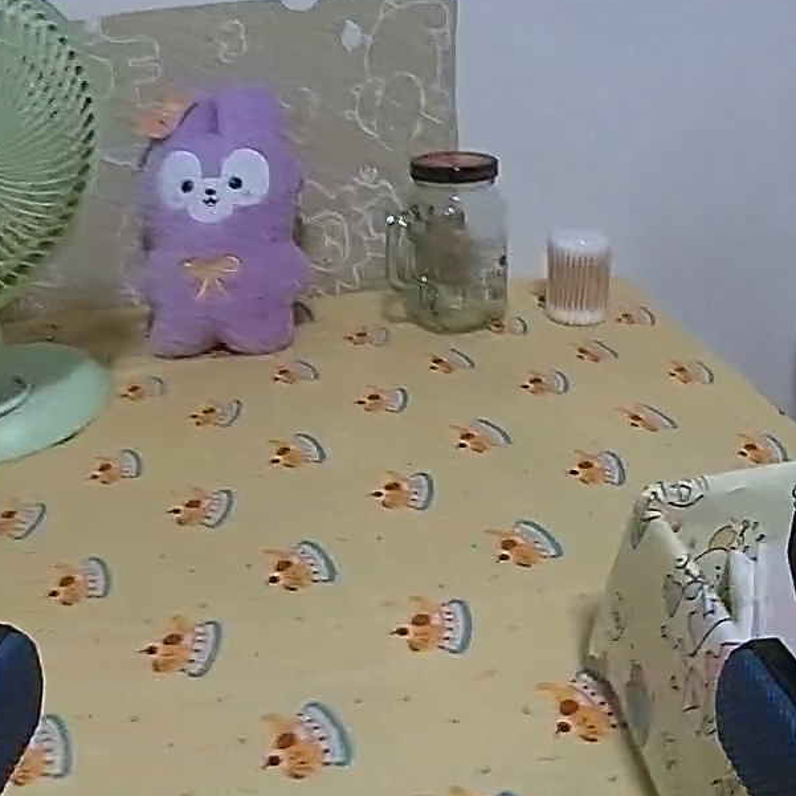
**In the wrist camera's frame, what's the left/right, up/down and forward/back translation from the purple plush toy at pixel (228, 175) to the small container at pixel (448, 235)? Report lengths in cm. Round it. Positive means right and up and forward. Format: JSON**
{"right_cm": 18, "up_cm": -5, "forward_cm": 2}

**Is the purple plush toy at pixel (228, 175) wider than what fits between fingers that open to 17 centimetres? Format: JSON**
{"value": false}

